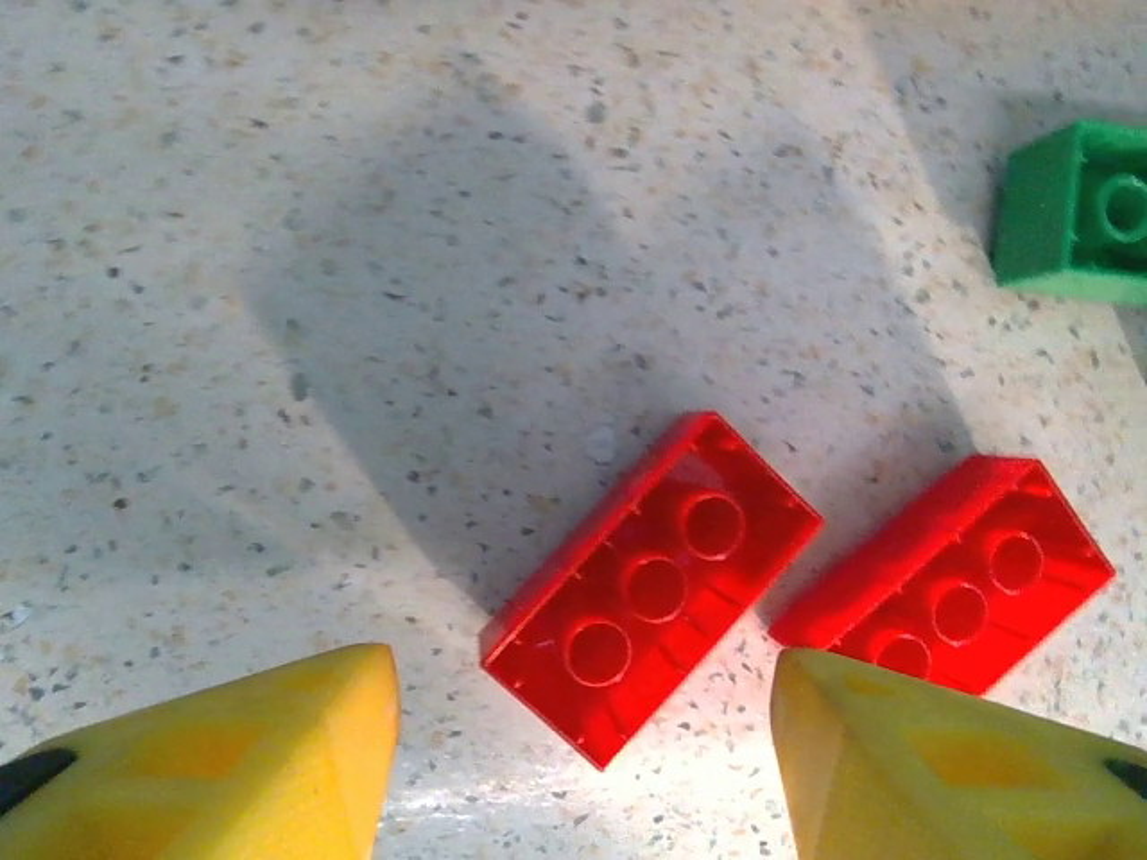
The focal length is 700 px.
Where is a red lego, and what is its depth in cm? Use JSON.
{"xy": [615, 619], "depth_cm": 13.6}
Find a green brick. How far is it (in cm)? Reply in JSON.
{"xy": [1072, 197], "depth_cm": 14.0}
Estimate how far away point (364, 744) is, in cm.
8.1
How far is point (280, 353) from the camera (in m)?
0.141
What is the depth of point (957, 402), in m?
0.163
